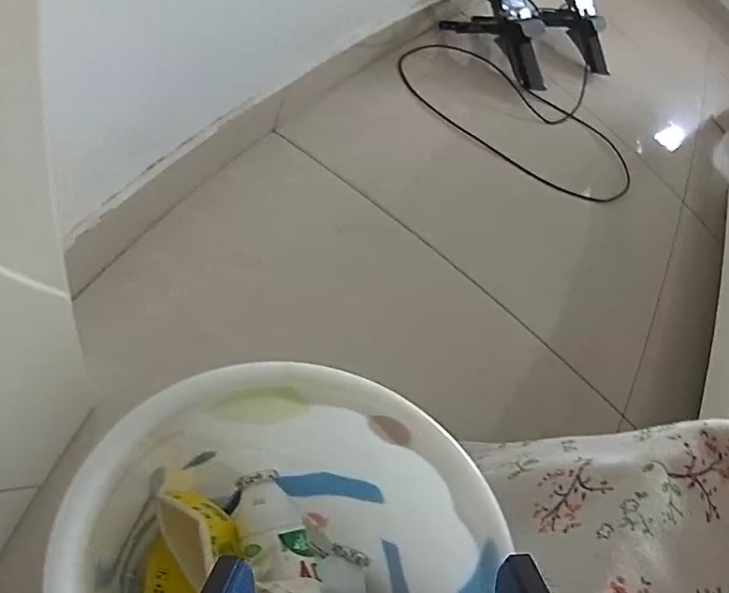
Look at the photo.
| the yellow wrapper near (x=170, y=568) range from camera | 254 mm |
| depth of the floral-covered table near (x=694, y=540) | 223 mm |
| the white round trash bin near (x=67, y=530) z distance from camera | 158 mm |
